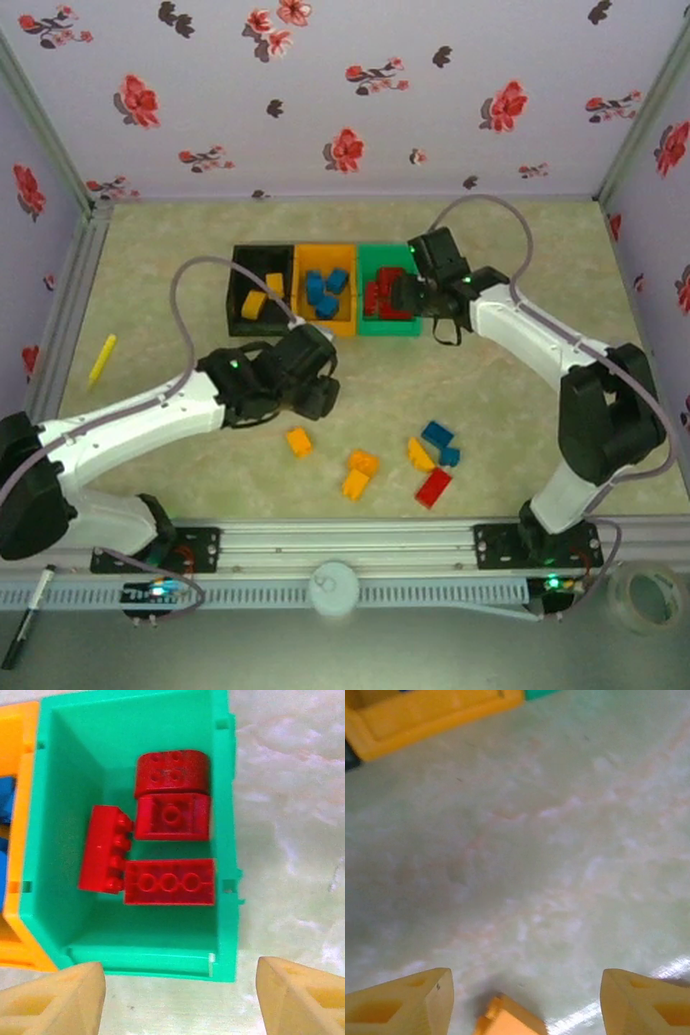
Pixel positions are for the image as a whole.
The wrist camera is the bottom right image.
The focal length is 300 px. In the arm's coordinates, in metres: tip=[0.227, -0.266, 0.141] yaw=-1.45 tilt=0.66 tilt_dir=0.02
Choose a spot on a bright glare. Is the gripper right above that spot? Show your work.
Bright glare: at (677, 967)
Spot straight below the gripper: (514, 937)
Error right in the image ~ 0.123 m
Error up in the image ~ -0.022 m
Image right, in the arm's axes = (cos(yaw), sin(yaw)) = (cos(-1.45), sin(-1.45)) = (0.121, -0.993)
Image up, in the arm's axes = (-sin(yaw), cos(yaw)) = (0.993, 0.121)
Move = error right * image right + error up * image up = 0.123 * (0.121, -0.993) + (-0.022) * (0.993, 0.121) = (-0.007, -0.125) m
Goal = tip + move = (0.227, -0.266) + (-0.007, -0.125) = (0.220, -0.391) m
Length of the move = sqrt((-0.007)**2 + (-0.125)**2) = 0.125 m
Lined up (within 0.02 m)? 0.125 >= 0.02, so no
